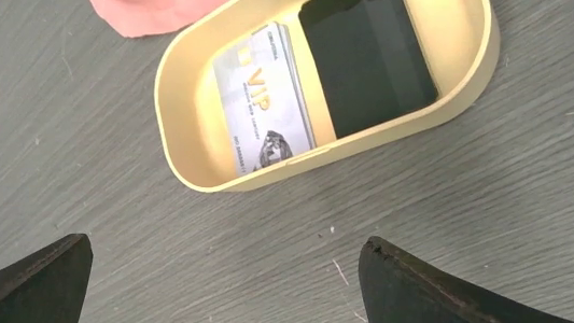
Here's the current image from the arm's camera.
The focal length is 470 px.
**Question:** Tell me the sideways offset of the oval tan tray at (189, 158) relative to the end effector. Give it in cm. Number only. Use signs: + is right.
**Answer:** -2.3

**Question:** Should you shift left or right to be lined up with the black card at (366, 45)?
**Answer:** right

**Question:** Looking down the gripper's axis, how far ahead of the tips is the oval tan tray at (189, 158) in cm? Number only.
**Answer:** 12.6

